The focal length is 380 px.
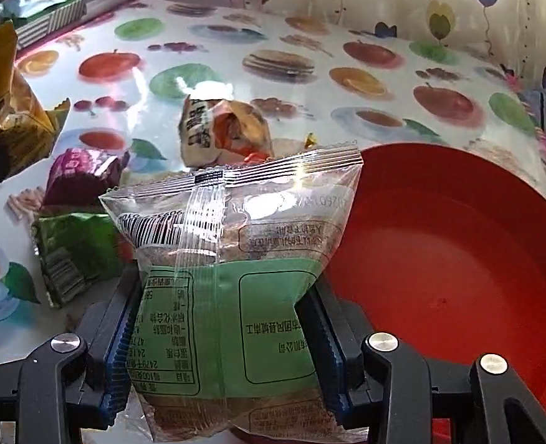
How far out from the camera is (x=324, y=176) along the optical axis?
115mm

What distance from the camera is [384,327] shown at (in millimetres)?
224

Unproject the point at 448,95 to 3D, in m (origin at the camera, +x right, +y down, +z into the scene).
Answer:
(0.236, -0.157, 0.450)

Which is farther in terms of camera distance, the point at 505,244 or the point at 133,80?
the point at 133,80

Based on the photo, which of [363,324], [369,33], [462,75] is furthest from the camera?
[369,33]

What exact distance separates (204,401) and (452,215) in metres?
0.26

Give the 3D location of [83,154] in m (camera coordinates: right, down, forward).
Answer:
(-0.144, -0.049, 0.263)

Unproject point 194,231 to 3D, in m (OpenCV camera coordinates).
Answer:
(-0.021, 0.003, 0.102)

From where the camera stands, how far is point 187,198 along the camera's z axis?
110mm

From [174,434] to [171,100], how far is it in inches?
14.04

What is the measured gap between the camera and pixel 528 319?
230 millimetres

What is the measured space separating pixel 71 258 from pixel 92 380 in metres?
0.17

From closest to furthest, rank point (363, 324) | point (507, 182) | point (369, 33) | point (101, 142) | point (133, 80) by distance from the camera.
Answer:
point (363, 324) → point (507, 182) → point (101, 142) → point (133, 80) → point (369, 33)

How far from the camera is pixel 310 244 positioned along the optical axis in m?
0.10

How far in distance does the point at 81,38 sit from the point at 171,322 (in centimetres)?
57.2

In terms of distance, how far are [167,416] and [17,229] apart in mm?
233

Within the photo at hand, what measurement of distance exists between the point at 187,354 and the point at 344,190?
63mm

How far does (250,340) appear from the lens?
0.297 ft

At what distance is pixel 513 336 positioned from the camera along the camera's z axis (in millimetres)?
222

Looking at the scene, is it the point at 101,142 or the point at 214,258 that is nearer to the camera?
the point at 214,258

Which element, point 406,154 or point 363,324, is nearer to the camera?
point 363,324

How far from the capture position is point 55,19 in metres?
0.53

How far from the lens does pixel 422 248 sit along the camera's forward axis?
0.886 feet
